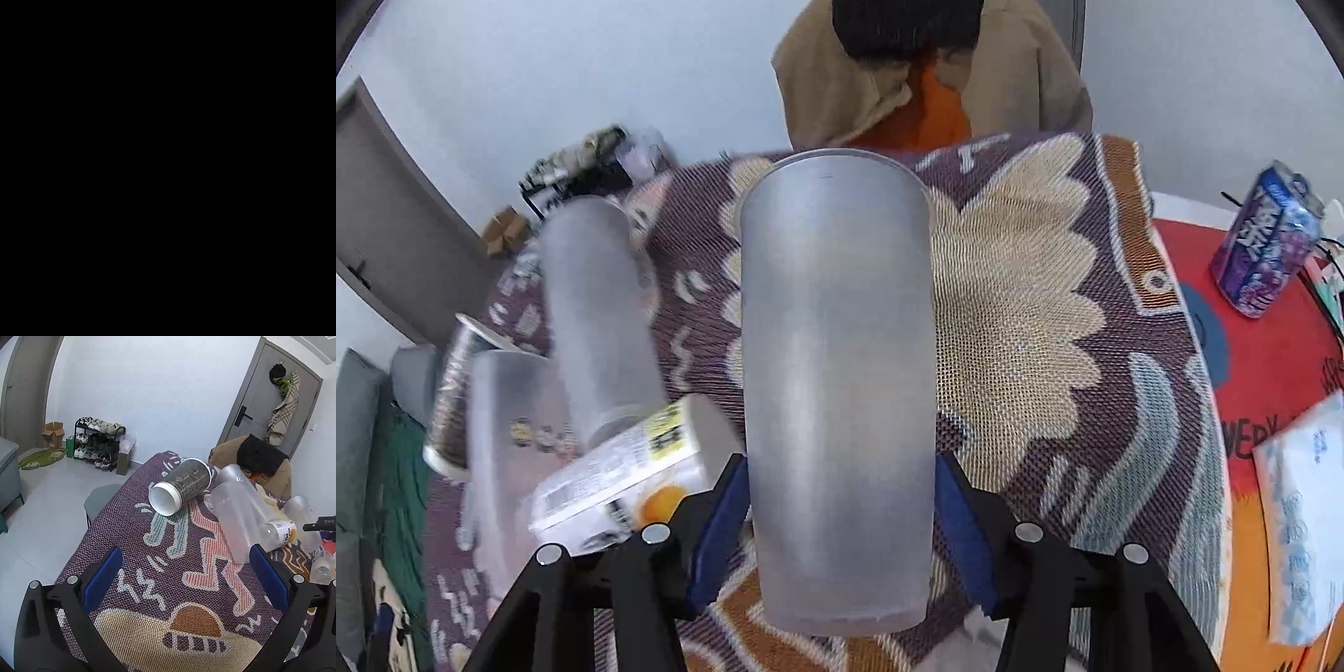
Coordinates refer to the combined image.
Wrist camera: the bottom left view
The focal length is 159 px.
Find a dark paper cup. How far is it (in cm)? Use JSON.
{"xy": [183, 488], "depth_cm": 28.5}
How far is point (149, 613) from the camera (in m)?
0.151
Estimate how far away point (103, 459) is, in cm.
160.3
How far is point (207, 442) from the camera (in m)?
1.630
